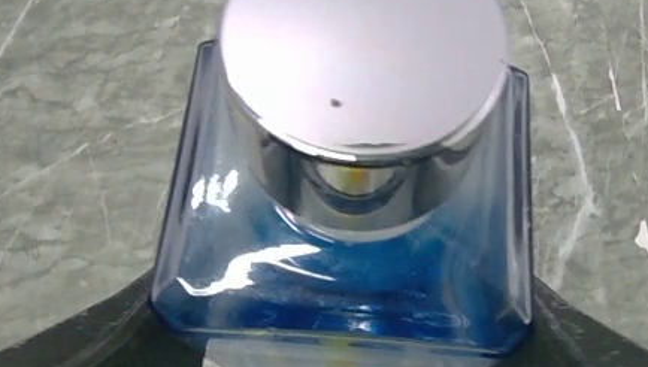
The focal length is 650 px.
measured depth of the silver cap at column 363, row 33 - 80 mm
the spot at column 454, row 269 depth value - 95 mm
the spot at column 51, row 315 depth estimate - 373 mm
